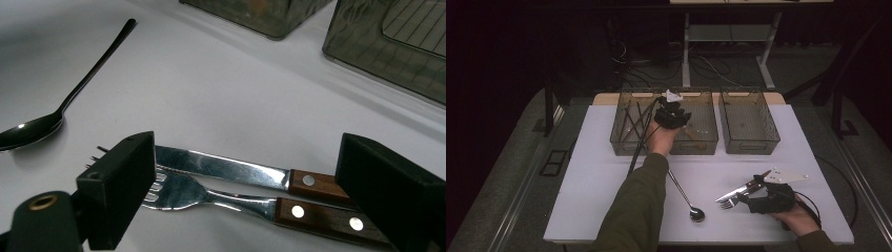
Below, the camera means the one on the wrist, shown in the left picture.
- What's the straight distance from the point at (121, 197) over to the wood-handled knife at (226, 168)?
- 3.1 inches.
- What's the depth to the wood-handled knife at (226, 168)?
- 5.4 inches.
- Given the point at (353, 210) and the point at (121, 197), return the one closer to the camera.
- The point at (121, 197).
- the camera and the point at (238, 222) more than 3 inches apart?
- Yes.
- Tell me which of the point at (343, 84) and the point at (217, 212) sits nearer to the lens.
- The point at (217, 212).
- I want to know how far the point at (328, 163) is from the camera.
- 5.4 inches.
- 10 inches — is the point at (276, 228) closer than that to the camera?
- Yes.
